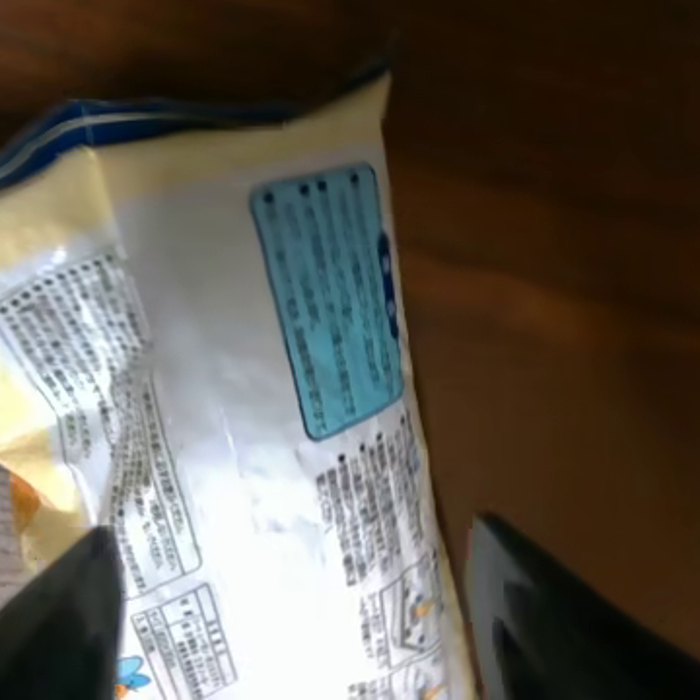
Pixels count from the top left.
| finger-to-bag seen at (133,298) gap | 6.6 cm. |
